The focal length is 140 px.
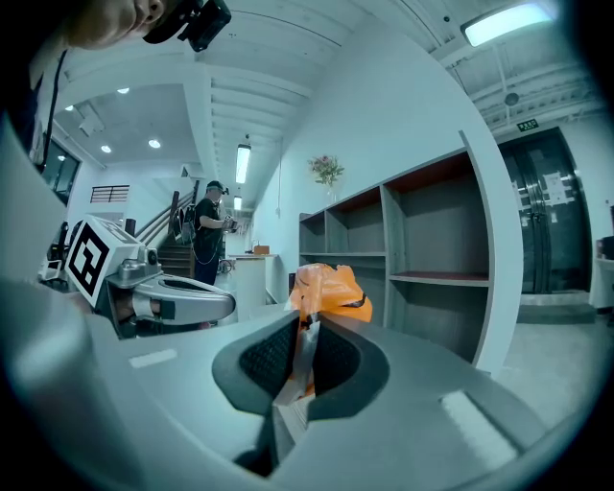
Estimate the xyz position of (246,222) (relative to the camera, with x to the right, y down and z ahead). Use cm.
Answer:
(-181.9, -57.6, 410.1)

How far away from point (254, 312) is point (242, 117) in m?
2.328

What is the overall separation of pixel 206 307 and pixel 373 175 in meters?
0.687

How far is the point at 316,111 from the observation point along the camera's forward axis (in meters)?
1.040

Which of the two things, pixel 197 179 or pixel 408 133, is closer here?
pixel 408 133

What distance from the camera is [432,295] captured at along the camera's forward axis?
341 millimetres

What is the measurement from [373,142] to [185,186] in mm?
6180

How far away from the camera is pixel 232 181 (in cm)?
331.0

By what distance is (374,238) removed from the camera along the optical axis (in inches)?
22.19

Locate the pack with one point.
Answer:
(326, 287)

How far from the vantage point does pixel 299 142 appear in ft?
4.365

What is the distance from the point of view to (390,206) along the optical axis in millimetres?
399

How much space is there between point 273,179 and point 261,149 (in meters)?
0.670

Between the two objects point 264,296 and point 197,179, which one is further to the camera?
point 197,179

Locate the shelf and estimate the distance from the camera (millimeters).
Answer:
(422, 260), 386 millimeters

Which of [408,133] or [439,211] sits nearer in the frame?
[439,211]

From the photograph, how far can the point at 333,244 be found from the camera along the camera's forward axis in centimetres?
66.4

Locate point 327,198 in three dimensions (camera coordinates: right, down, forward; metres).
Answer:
(0.127, -0.279, 0.884)

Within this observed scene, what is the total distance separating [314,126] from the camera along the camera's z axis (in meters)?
1.061
